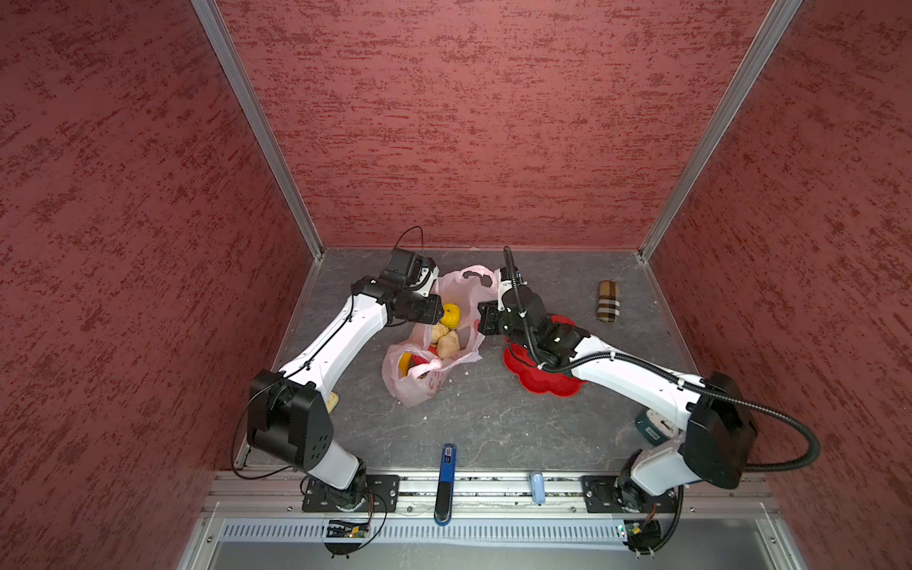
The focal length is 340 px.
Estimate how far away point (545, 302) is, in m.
1.10
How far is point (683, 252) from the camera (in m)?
1.08
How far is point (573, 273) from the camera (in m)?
1.19
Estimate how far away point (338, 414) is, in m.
0.87
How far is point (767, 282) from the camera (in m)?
0.77
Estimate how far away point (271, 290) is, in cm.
100.3
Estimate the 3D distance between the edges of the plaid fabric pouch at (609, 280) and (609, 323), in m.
0.16
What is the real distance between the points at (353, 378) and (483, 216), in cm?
64.2
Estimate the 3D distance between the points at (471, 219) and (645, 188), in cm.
55.8
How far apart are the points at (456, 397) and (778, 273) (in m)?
0.79
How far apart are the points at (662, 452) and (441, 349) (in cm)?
54.7
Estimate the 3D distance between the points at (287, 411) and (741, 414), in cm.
60.8
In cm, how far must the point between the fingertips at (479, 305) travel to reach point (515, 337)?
17.5
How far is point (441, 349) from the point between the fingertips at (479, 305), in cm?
20.4
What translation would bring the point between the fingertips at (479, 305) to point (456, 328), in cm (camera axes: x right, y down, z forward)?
-6.0, 8.2, 19.4
